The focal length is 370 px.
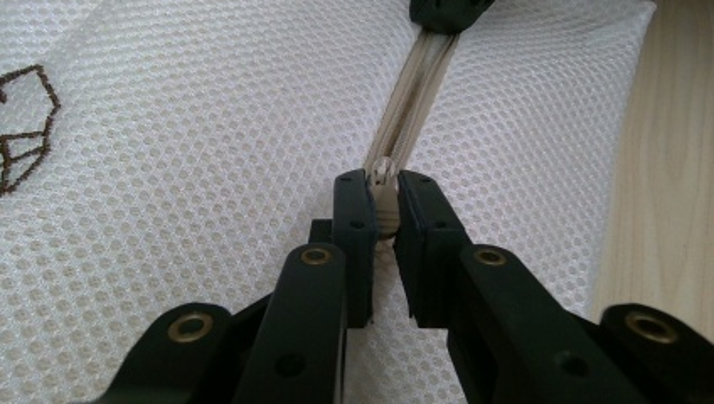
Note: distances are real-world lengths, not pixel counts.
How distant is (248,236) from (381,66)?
8.0 centimetres

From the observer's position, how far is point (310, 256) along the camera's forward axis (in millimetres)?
73

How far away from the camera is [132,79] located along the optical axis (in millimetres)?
122

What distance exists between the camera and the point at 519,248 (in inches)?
4.82

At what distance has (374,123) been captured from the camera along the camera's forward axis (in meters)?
0.131

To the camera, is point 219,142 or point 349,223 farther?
point 219,142

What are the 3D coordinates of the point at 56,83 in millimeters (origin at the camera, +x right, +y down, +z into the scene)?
(-97, -38, 117)

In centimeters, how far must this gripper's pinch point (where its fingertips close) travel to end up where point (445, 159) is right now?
3.2

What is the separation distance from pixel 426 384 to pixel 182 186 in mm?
95

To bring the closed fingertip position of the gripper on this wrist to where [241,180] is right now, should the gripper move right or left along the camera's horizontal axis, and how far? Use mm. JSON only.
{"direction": "left", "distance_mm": 47}

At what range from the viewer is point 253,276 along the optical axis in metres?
0.109

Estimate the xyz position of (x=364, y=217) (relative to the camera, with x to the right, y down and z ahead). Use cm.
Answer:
(0.2, 0.3, 8.0)

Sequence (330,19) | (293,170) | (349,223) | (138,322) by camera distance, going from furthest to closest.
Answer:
1. (330,19)
2. (293,170)
3. (138,322)
4. (349,223)

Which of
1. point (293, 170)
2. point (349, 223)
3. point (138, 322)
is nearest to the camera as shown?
point (349, 223)

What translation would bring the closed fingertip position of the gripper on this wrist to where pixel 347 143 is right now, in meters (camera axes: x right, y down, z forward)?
(-0.013, -0.022, 0.015)

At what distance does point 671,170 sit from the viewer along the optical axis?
0.146 metres

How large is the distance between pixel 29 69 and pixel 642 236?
0.719 feet

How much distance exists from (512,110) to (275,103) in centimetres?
8.9

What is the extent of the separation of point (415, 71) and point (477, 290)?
0.335 ft

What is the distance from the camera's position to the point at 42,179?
0.352ft

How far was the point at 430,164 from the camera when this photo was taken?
4.86 inches

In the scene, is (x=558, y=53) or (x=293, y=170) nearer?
(x=293, y=170)

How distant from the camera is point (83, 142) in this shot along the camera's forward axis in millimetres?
113

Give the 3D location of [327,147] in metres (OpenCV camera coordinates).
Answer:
(-0.010, -0.019, 0.125)

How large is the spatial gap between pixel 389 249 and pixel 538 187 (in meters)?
0.066

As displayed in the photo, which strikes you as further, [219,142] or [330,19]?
[330,19]

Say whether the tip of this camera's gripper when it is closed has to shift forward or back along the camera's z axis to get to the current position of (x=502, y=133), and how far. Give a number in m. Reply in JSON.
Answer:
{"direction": "forward", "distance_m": 0.023}
